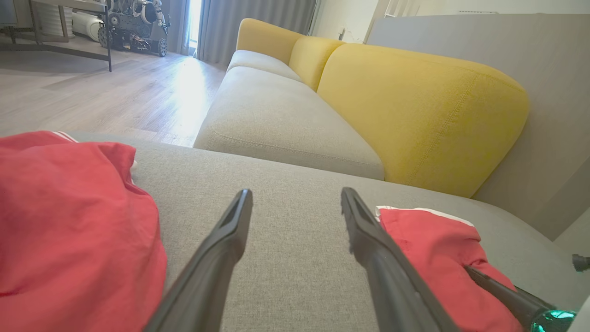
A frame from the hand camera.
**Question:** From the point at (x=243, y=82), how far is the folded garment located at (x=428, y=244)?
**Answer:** The 3D distance between the point at (x=243, y=82) and the folded garment located at (x=428, y=244) comes to 0.944 m.

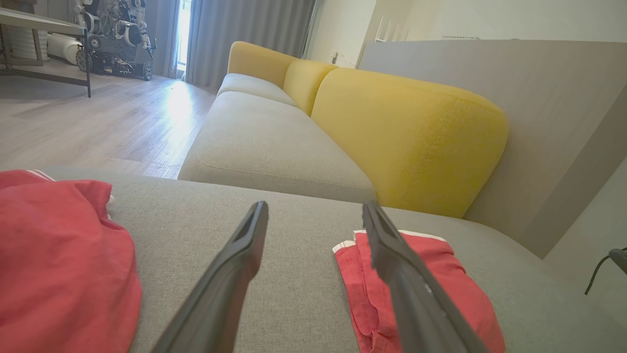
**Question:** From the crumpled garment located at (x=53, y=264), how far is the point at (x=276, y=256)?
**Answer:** The 3D distance between the crumpled garment located at (x=53, y=264) and the point at (x=276, y=256) comes to 0.197 m.

